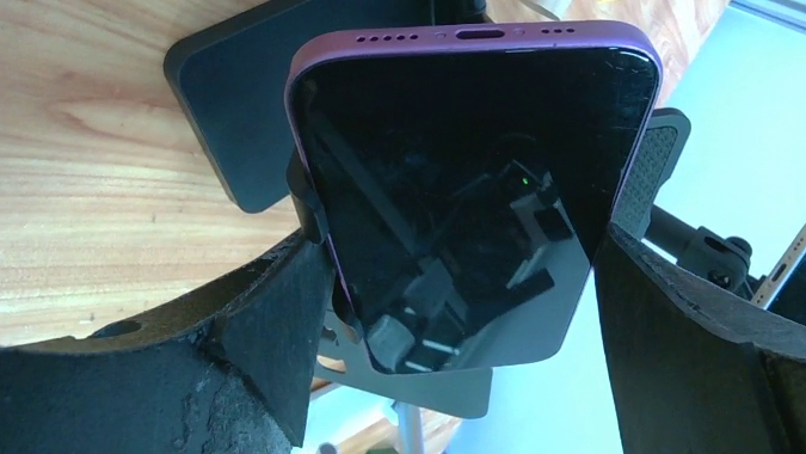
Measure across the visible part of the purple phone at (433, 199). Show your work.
Physical size ≈ 6.9 cm
Endpoints: (317, 205), (619, 190)
Apparent size = √((619 - 317)² + (205 - 190)²) = 302 px
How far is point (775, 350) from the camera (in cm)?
6.5
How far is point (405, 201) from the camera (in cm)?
11.8
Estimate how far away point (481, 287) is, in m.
0.139
